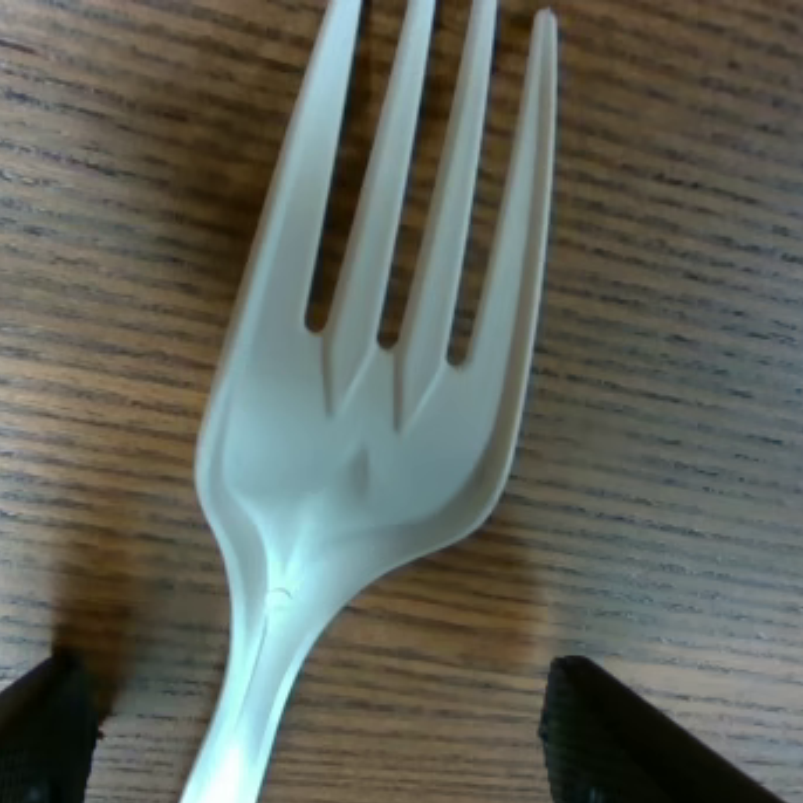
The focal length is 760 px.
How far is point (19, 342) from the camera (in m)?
0.078
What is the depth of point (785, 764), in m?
0.116
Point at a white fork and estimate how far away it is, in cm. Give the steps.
Pixel: (357, 441)
Endpoints: (212, 397), (511, 456)
Span in pixels = sqrt((511 - 212)^2 + (456 - 397)^2) = 305 px
True span: about 3.5 cm
Depth = focal length * true span / span in pixels = 760 * 3.5 / 305 = 8.7 cm
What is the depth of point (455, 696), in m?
0.104
